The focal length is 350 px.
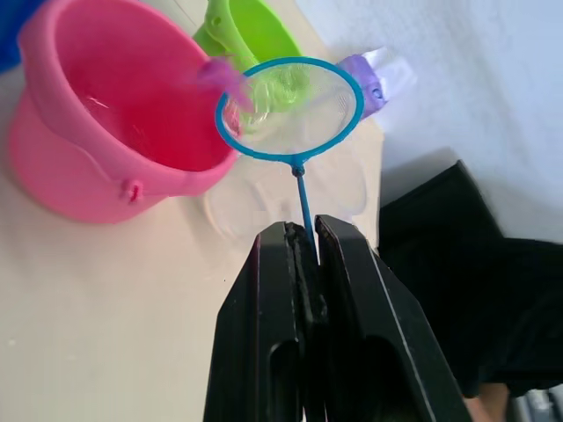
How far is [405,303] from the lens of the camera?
0.061 metres

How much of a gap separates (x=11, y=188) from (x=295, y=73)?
17.1 centimetres

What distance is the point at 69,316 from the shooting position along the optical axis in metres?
0.196

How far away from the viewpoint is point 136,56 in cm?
20.1

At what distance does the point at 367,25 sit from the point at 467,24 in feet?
0.644

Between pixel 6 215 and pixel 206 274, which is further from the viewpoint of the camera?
pixel 206 274

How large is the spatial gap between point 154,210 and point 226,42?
0.134 m

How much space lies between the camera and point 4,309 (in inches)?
6.85

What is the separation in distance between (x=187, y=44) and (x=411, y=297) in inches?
7.64

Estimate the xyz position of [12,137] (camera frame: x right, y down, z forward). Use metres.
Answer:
(-0.149, -0.039, 0.187)

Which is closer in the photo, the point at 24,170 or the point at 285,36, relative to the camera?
the point at 24,170

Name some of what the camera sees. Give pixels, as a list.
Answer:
- pink fish (225,74)
- small round blue-rimmed net (292,106)

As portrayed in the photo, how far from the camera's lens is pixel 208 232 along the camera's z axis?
300 mm

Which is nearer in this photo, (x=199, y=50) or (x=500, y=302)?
(x=199, y=50)

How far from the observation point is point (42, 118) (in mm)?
147

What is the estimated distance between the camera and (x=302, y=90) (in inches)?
7.43

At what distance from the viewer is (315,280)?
0.234 ft

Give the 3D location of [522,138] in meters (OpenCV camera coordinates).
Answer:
(0.579, -0.168, 0.821)
